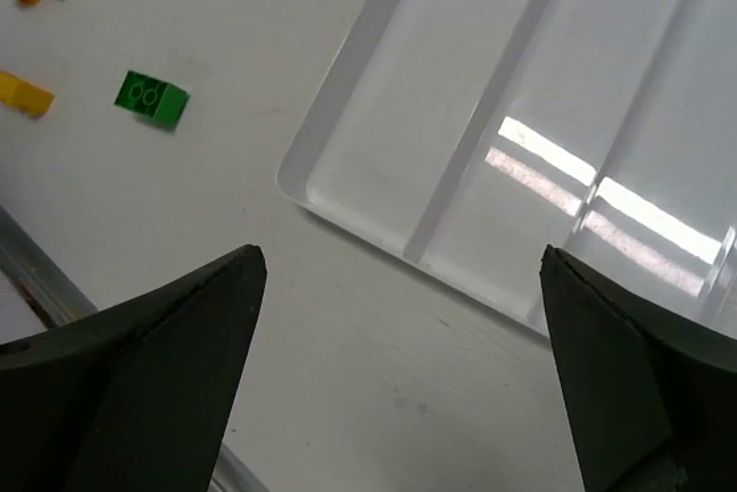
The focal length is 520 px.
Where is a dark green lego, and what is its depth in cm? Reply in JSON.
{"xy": [146, 94], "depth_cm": 40.9}
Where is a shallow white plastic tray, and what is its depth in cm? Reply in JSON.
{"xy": [585, 66], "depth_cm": 32.7}
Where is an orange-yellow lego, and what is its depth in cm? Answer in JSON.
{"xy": [21, 94], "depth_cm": 44.9}
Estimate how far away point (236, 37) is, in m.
0.42
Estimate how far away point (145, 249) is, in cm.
40.5
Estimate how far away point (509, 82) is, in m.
0.34
